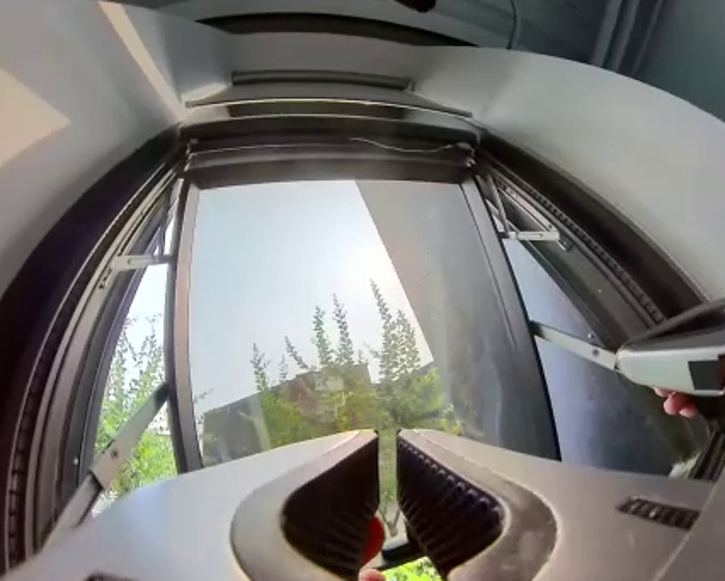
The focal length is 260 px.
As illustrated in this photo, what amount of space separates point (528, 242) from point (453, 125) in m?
0.366

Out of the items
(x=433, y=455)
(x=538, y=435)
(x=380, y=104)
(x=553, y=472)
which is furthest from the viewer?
(x=380, y=104)

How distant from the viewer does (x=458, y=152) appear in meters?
0.571

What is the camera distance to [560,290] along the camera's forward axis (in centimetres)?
41.0

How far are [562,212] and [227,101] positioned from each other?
0.724m

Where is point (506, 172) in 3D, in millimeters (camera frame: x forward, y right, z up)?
(474, 302, 258)

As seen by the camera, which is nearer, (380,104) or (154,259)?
(154,259)

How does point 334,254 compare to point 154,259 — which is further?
point 334,254

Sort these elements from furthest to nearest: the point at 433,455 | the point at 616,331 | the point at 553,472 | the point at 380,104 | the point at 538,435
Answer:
the point at 380,104, the point at 538,435, the point at 616,331, the point at 433,455, the point at 553,472

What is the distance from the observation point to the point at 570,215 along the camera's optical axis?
1.149 ft

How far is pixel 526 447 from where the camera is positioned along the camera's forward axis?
410mm

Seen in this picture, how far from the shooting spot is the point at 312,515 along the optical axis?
0.201ft

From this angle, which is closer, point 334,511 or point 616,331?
point 334,511

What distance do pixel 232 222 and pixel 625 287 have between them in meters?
0.681

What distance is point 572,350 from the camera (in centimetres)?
37.2

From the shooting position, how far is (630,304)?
0.252 m

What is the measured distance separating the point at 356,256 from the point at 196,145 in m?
0.401

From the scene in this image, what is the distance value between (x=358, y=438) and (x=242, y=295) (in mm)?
406

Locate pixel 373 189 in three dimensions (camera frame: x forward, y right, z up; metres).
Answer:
(0.572, 0.023, 0.232)

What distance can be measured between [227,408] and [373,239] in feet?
1.358

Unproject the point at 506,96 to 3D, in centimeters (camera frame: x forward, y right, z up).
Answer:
(48.7, 33.6, 48.4)

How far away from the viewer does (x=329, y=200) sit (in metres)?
0.539

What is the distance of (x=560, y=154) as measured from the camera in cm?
38.7
